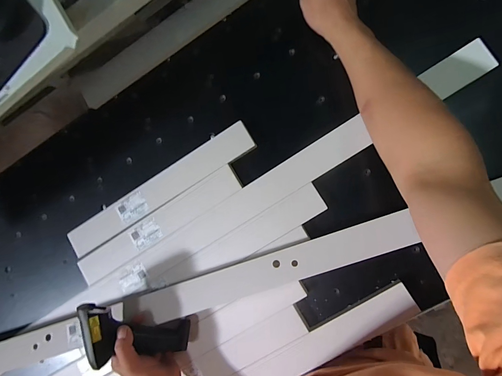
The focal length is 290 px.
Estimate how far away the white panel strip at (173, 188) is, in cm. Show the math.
Endpoints: (72, 246), (248, 133)
Physical size ≈ 37.2 cm
Size in pixels = √((248 - 72)² + (246 - 133)²) = 209 px
Distance = focal length × physical size / size in pixels = 290 × 37.2 / 209 = 51.6 cm
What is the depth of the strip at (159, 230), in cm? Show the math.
Endpoints: (82, 274), (234, 176)
Physical size ≈ 32.2 cm
Size in pixels = √((234 - 82)² + (274 - 176)²) = 181 px
Distance = focal length × physical size / size in pixels = 290 × 32.2 / 181 = 51.6 cm
